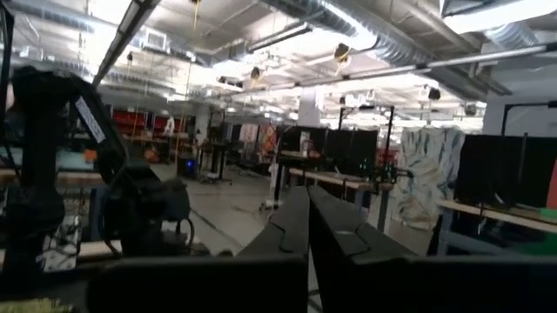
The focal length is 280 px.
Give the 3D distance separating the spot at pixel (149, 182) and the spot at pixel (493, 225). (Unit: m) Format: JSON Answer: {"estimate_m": 3.532}
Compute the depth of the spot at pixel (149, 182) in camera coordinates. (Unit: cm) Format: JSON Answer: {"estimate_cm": 51.3}
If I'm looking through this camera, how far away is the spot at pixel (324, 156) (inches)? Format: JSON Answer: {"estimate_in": 167.1}
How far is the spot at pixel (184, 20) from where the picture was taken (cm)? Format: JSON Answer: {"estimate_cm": 440.7}
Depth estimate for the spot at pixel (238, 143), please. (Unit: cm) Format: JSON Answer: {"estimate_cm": 554.4}
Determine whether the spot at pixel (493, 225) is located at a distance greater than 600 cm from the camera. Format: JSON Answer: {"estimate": false}
